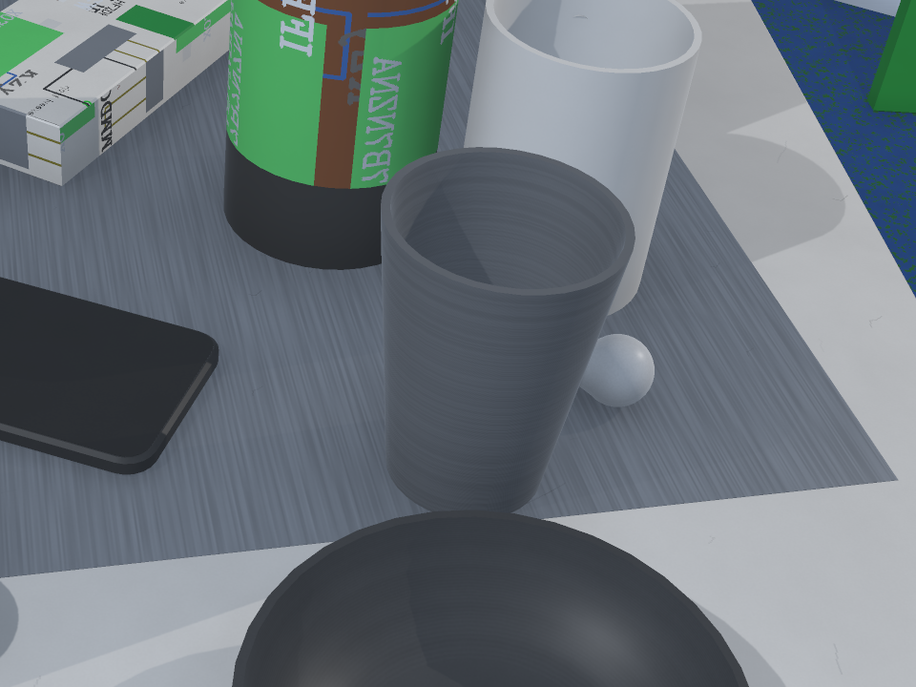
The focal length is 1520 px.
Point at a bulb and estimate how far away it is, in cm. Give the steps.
Pixel: (618, 370)
Opposite edges: (607, 405), (634, 338)
Size in the image = √((634 − 607)² + (405 − 338)²) = 72 px
Real size ≈ 2.7 cm
Distance = focal length × real size / size in the image = 1520 × 2.7 / 72 = 57.0 cm
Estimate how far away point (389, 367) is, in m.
0.498
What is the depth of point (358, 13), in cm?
55.0
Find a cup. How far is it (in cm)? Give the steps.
Pixel: (485, 343)
Opposite edges: (383, 330), (600, 330)
Size in the image = 600 − 383 = 217 px
Real size ≈ 7.0 cm
Distance = focal length × real size / size in the image = 1520 × 7.0 / 217 = 49.0 cm
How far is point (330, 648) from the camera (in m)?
0.453
